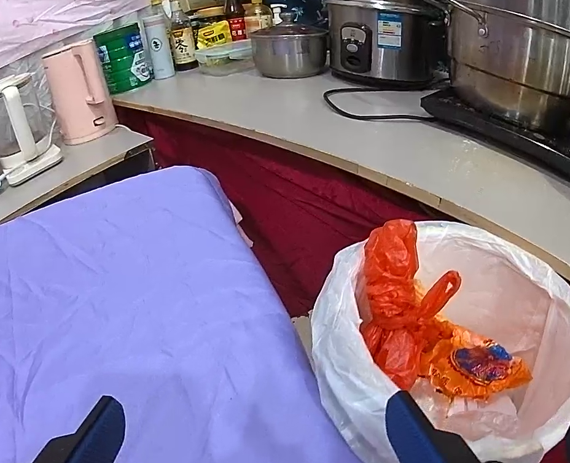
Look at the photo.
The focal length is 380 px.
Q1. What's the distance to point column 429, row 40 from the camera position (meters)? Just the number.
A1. 0.694

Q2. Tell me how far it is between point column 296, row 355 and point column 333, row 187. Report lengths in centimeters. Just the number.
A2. 33.4

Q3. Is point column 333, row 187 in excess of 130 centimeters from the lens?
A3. nope

